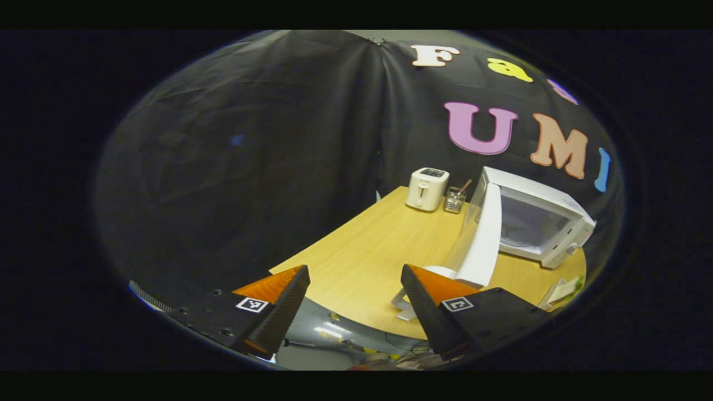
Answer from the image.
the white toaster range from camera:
58.7 centimetres
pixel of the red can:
no red can in this image
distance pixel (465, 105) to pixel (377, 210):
64.0 centimetres
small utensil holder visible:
yes
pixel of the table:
(357, 251)
